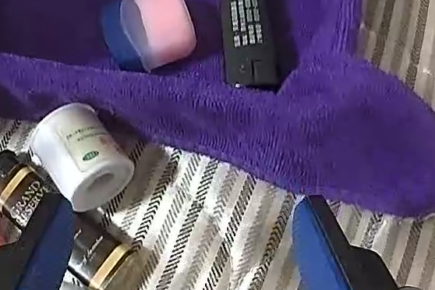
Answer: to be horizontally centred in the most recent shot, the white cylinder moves right.
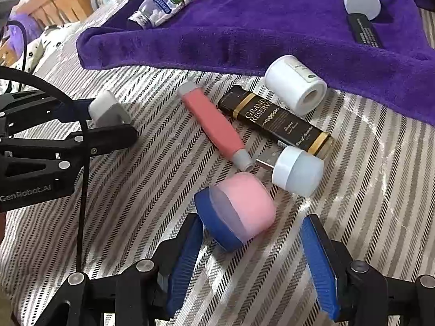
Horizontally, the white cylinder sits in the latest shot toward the right.
